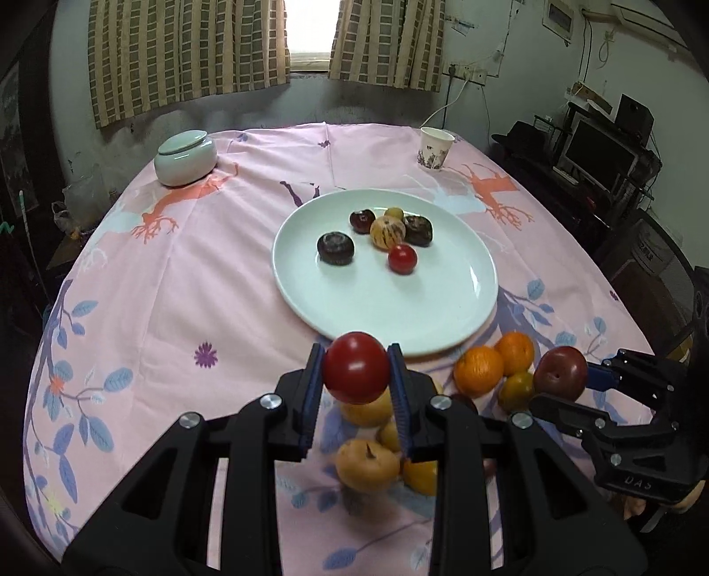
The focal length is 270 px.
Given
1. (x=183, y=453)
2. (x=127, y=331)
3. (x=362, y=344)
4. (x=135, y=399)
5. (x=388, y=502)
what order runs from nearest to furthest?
(x=183, y=453) → (x=362, y=344) → (x=388, y=502) → (x=135, y=399) → (x=127, y=331)

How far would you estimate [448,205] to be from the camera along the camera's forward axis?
42.9cm

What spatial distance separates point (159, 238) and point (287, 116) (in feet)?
3.049

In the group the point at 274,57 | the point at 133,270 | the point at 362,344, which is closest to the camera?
the point at 362,344

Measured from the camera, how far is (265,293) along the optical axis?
0.919 feet

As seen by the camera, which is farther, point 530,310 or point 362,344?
point 530,310

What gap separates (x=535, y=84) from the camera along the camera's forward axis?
3.054 feet

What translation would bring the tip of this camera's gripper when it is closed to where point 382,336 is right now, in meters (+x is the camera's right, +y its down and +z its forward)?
(0.026, 0.018, 0.122)

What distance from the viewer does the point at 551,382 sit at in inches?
4.74

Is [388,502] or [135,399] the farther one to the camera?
[135,399]

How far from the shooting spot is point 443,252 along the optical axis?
1.119ft

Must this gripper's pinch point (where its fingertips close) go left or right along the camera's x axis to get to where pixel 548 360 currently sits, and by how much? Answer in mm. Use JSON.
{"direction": "right", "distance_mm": 118}

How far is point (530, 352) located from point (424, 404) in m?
0.209

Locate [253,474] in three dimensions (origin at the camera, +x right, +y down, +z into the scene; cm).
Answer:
(-2.4, 4.6, 4.9)

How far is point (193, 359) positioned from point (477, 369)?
0.257m

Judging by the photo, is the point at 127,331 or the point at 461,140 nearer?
the point at 127,331

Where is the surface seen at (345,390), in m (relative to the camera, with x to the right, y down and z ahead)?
(-0.004, 0.044, 0.103)

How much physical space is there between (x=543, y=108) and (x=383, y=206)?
1.482m

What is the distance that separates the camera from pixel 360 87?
95.8 centimetres

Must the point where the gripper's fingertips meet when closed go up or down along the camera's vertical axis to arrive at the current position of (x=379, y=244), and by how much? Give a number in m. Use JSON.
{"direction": "up", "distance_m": 0.078}

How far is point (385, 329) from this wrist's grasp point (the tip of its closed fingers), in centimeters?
13.1

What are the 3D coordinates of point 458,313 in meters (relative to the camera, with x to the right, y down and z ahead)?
(0.111, 0.034, 0.275)

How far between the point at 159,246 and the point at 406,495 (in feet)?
1.350

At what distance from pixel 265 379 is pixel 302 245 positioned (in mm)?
161

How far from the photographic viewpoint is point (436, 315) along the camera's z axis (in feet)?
0.899

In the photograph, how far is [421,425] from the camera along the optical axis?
7.1 centimetres

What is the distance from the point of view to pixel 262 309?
0.874 ft
